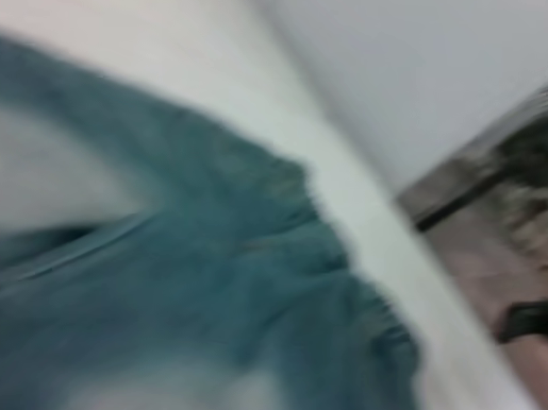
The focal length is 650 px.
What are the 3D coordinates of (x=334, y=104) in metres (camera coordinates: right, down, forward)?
(0.094, -0.156, 1.002)

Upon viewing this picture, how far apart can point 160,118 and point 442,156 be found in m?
0.573

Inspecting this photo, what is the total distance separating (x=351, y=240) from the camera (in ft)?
2.238

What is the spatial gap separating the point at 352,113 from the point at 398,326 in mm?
517

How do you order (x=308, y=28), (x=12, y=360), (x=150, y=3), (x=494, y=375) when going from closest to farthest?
(x=12, y=360) < (x=150, y=3) < (x=494, y=375) < (x=308, y=28)

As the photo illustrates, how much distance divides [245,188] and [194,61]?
21.4 cm

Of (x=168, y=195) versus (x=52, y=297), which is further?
(x=168, y=195)

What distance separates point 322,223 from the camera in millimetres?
552

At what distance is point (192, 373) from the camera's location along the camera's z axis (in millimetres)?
312

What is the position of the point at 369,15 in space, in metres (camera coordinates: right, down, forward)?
(0.145, -0.288, 0.986)

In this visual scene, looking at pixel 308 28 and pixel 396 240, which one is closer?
pixel 396 240

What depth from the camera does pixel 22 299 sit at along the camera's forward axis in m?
0.243

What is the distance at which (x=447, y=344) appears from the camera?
2.334ft

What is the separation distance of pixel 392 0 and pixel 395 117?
17.6 centimetres

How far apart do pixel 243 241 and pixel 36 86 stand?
0.505ft

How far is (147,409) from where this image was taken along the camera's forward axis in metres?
0.274

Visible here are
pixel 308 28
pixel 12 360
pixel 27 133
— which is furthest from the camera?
pixel 308 28

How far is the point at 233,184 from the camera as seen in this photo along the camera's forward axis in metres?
0.494

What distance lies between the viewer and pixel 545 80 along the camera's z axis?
88.1 cm

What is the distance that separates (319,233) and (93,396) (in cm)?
28.4

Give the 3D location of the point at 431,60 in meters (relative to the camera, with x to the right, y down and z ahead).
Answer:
(0.228, -0.211, 0.943)

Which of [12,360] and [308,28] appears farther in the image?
[308,28]

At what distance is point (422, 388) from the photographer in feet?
1.859
